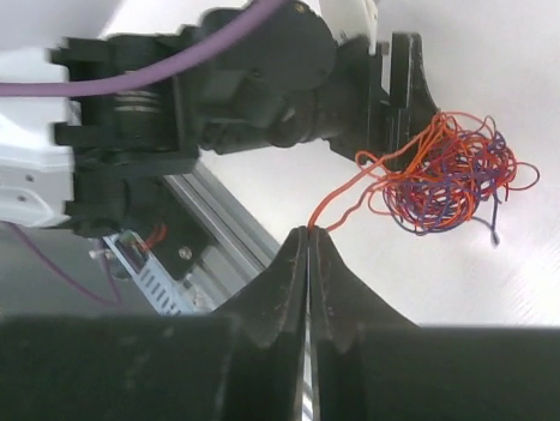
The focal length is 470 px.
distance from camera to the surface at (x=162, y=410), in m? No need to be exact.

Close to 0.03 m.

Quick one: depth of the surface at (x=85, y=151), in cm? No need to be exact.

It's 26 cm away.

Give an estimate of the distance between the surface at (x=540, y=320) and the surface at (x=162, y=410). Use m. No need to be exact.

Looks like 0.44 m.

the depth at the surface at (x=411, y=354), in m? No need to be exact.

Maybe 0.03 m.

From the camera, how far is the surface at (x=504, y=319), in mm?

The camera is 405 mm from the surface at (x=504, y=319).

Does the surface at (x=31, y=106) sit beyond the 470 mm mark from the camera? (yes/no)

no

